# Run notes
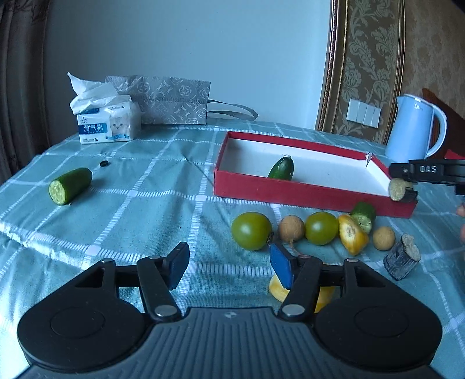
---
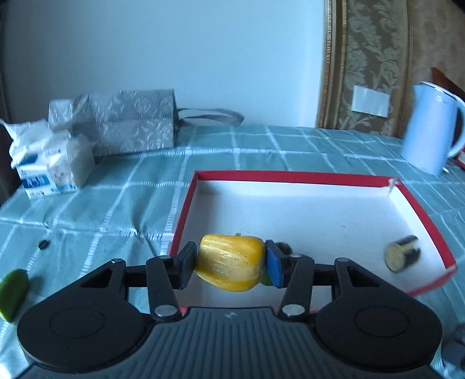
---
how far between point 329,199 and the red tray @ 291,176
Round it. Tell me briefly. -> 7 centimetres or so.
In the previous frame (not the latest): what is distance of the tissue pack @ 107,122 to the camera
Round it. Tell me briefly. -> Looks like 38 centimetres.
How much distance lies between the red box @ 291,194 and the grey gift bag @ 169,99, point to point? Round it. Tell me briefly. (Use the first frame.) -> 42 centimetres
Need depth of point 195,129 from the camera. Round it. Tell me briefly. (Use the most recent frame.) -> Approximately 50 centimetres.
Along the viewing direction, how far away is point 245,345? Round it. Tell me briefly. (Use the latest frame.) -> Point 245,345 sits about 5 centimetres away.
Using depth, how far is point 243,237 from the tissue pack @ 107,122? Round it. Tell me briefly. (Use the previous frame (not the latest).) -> Looks like 38 centimetres.
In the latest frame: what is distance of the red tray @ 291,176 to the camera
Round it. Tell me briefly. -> Its depth is about 28 centimetres.
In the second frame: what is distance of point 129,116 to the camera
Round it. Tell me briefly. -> 38 centimetres.
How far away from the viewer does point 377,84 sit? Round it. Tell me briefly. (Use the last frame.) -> The camera is 55 centimetres from point 377,84.
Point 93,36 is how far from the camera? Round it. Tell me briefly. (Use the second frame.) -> Point 93,36 sits about 47 centimetres away.
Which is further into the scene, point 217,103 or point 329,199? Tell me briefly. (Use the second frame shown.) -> Point 217,103 lies farther out.
